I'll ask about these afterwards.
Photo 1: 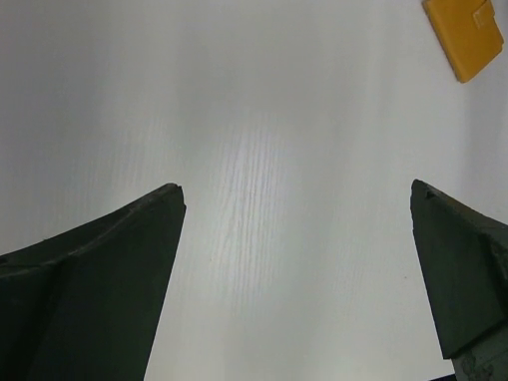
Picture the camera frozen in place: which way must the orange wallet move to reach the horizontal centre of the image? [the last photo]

left

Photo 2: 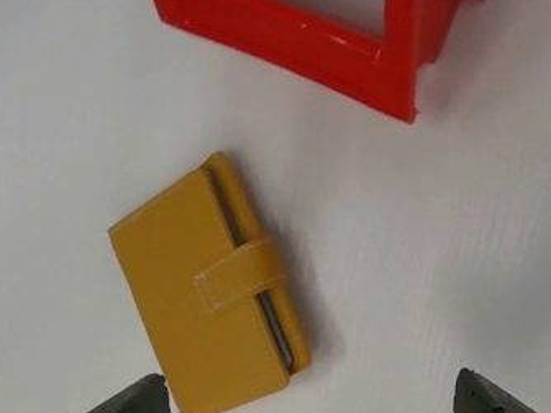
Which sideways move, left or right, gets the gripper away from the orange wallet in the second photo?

right

